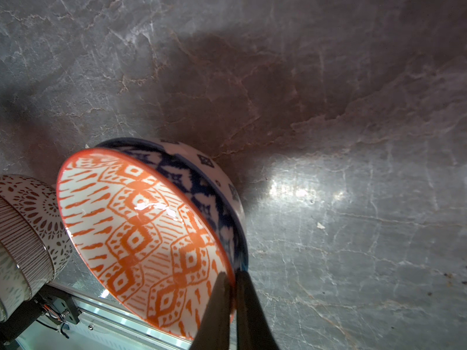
### Can you confirm the orange-red bowl located at (x=141, y=230) lies to the right of the end effector?
no

### From the tips of the fingers, how far forward along the approach axis is the orange-red bowl located at (x=141, y=230)? (in cm)
6 centimetres

